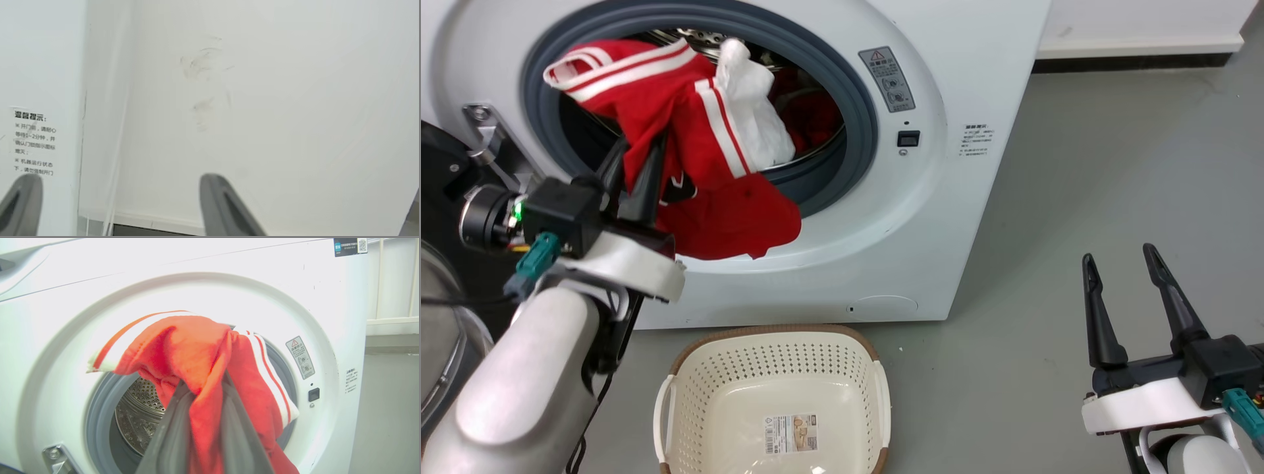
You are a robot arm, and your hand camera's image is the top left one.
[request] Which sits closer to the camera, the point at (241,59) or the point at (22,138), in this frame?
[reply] The point at (22,138)
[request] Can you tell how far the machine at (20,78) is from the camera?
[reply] Approx. 0.254 meters
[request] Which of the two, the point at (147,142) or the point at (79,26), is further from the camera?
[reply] The point at (147,142)
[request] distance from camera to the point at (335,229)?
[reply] Approx. 1.014 meters
